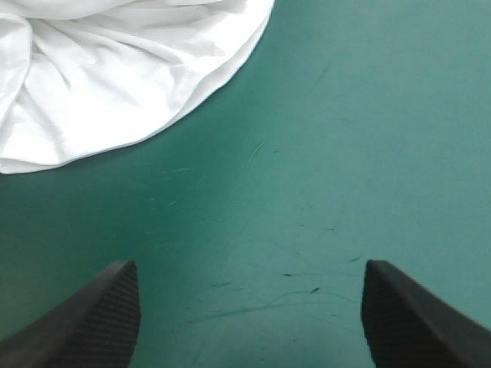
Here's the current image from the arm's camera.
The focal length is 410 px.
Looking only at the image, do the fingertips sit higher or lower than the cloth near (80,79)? The fingertips are lower in the image.
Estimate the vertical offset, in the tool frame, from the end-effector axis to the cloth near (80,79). It's 3.3 cm up.
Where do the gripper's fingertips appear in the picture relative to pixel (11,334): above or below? The gripper's fingertips appear above pixel (11,334) in the picture.
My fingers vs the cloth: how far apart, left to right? From here, 13.1 cm left.
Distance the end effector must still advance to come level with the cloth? About 23.5 cm along the axis.
